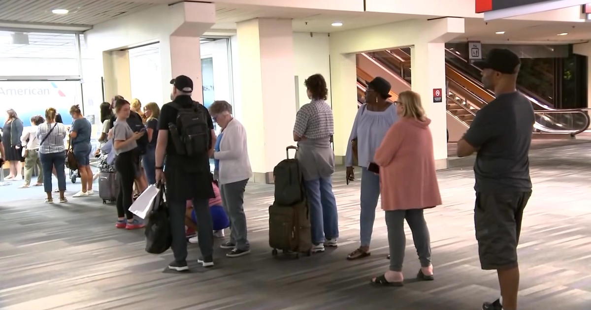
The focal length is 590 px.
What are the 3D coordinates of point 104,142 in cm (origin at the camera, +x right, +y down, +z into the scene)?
(-259, -17, 800)

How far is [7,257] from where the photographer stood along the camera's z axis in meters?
5.52

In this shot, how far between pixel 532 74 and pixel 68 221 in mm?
19354

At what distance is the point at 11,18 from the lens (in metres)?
9.68

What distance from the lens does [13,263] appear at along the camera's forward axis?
5270 mm

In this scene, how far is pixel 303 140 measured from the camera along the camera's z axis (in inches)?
197

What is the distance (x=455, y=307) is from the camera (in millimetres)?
3672

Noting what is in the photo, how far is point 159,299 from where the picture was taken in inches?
160

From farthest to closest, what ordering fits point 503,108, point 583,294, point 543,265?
point 543,265 → point 583,294 → point 503,108

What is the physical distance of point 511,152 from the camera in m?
3.07

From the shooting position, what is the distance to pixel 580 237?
5.39 meters

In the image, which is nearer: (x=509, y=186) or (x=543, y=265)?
(x=509, y=186)

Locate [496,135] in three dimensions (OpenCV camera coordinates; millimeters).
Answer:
(1040, -101, 3055)

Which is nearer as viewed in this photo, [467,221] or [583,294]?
[583,294]

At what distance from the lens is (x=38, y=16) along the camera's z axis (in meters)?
9.61

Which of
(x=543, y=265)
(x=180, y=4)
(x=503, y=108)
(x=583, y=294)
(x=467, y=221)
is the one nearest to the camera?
(x=503, y=108)

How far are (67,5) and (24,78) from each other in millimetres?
3263

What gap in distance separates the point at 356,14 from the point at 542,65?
14625 millimetres

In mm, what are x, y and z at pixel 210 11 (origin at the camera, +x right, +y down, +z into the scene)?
(-1195, -2008, 8250)

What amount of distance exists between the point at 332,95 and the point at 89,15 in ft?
17.7

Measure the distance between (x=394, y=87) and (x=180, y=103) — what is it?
13884 mm

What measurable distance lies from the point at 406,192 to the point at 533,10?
17.4ft
